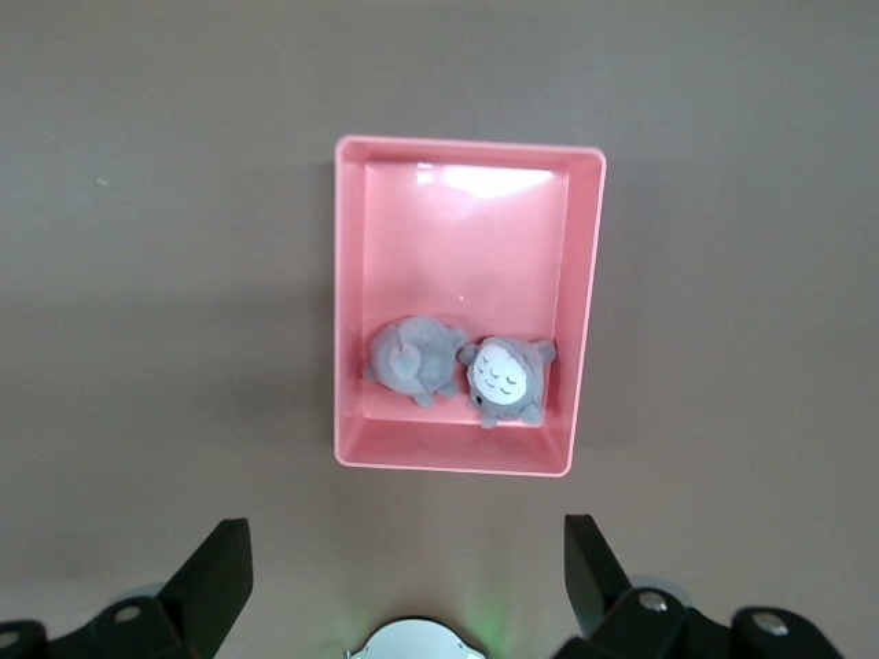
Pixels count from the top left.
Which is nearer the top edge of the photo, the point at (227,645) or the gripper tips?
the gripper tips
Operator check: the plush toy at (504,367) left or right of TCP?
right
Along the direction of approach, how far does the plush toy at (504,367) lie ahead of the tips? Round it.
39 centimeters
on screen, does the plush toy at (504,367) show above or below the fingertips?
above
